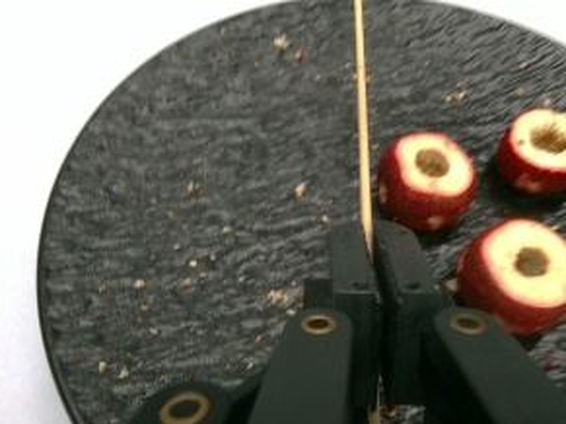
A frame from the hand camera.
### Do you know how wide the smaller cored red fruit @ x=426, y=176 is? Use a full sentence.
Edge to edge, the smaller cored red fruit @ x=426, y=176 spans 1.2 inches.

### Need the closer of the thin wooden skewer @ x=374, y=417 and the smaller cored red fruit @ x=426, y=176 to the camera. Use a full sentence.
Between the smaller cored red fruit @ x=426, y=176 and the thin wooden skewer @ x=374, y=417, the nearer to the camera turns out to be the thin wooden skewer.

